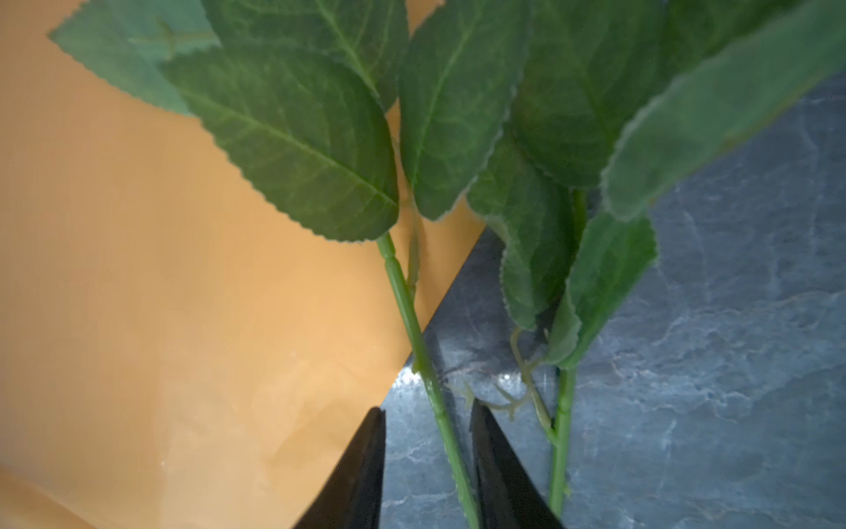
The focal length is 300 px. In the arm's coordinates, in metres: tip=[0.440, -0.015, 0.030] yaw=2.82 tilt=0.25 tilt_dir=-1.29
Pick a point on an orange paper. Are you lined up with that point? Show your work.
Orange paper: at (204, 342)
Going straight down, the gripper lands at: (429, 390)
Offset right in the picture ≈ -0.090 m
Offset up in the picture ≈ 0.011 m
Picture right, in the arm's axes = (cos(yaw), sin(yaw)) = (cos(2.82), sin(2.82)) = (-0.949, 0.316)
Picture up, in the arm's axes = (-sin(yaw), cos(yaw)) = (-0.316, -0.949)
Move = offset right × picture right + offset up × picture up = -0.090 × (-0.949, 0.316) + 0.011 × (-0.316, -0.949) = (0.082, -0.039) m
New position = tip + move = (0.440, -0.015) + (0.082, -0.039) = (0.522, -0.054) m
Distance to move = √(0.082² + (-0.039)²) = 0.091 m
Lined up (within 0.02 m)? 0.091 ≥ 0.02, so no
